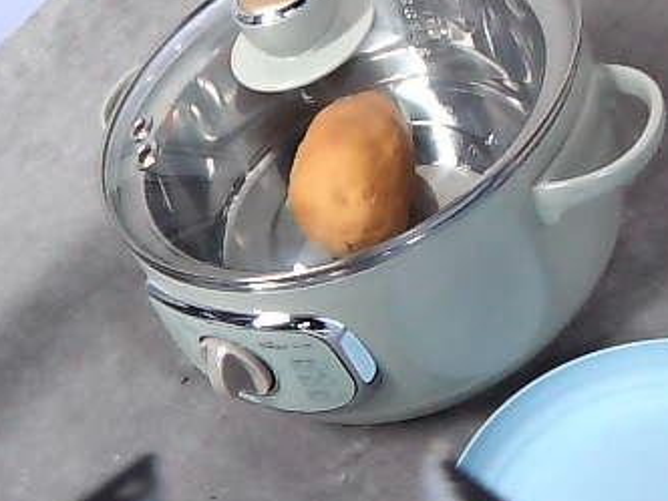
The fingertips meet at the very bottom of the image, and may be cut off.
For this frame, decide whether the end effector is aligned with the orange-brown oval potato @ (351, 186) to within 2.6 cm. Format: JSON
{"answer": false}
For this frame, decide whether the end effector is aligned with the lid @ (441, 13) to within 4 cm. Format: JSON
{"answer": false}
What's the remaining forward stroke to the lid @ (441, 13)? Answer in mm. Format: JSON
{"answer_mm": 381}
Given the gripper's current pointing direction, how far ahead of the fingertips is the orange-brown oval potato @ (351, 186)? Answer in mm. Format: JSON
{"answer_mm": 313}
